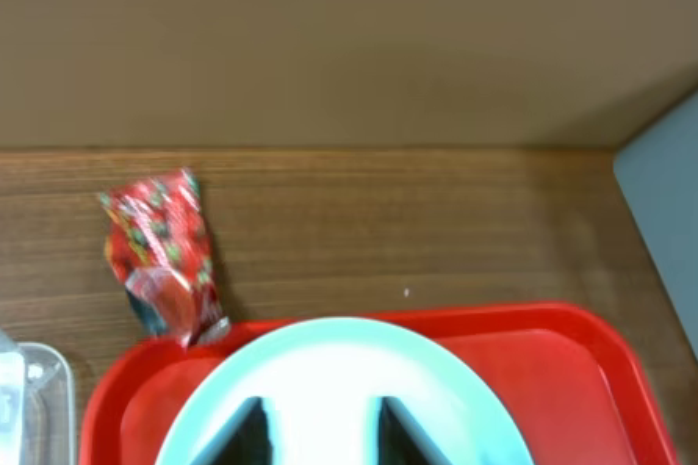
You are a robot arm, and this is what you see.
Seen from the camera, the red tray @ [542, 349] lies at a depth of 30.0 centimetres.
The TCP must translate sideways to align with the red tray, by 12.8 centimetres right.
